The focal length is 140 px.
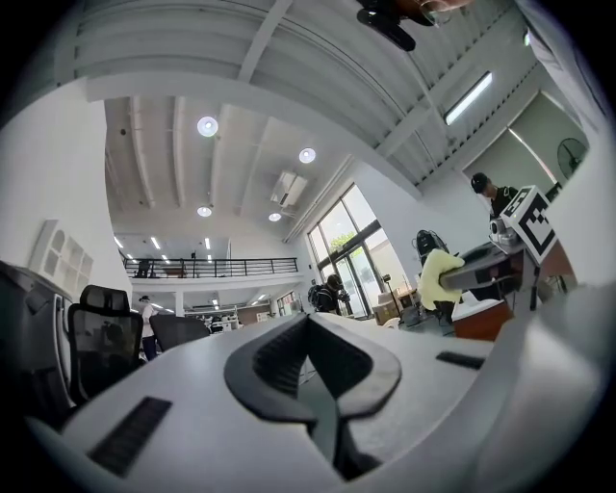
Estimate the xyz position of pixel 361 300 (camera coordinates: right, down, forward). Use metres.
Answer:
(1.928, 1.999, 4.580)

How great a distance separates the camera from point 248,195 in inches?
222.46

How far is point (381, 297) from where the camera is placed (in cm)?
358.0

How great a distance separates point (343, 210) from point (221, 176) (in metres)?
4.703

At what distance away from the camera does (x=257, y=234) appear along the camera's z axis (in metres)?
6.770

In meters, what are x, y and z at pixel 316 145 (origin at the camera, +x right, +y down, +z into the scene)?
(0.382, -3.261, 4.375)

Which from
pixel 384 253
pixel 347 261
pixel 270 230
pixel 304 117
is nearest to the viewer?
pixel 304 117

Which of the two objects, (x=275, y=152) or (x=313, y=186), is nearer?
(x=275, y=152)

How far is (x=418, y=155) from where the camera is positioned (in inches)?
82.85

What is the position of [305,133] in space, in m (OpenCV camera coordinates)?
(0.024, -3.411, 3.923)

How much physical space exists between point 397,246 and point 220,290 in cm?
601.2

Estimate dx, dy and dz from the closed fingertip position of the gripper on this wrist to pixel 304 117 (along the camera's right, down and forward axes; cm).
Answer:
(-1.0, -121.6, 100.3)

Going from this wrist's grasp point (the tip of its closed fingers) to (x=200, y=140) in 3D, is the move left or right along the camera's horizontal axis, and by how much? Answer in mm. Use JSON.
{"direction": "left", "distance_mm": 3242}

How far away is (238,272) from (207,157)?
4.468 metres

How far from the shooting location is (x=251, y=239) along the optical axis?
6530 mm

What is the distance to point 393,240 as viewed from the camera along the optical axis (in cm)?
356.1

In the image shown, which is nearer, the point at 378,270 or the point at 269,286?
the point at 378,270

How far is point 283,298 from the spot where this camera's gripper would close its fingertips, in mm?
8007

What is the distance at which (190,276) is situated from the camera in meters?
4.618

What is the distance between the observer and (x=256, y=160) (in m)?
4.379

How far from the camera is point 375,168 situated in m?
1.895

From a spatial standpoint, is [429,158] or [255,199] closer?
[429,158]

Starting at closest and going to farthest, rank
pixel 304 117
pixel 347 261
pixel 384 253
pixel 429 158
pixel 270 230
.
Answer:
pixel 304 117, pixel 429 158, pixel 384 253, pixel 347 261, pixel 270 230

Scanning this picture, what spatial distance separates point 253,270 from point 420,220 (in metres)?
6.021

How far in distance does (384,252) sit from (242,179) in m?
5.539

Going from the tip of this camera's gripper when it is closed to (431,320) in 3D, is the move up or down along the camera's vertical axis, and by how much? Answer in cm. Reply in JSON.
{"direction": "down", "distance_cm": 134.0}

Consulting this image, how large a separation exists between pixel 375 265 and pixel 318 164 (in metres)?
4.115
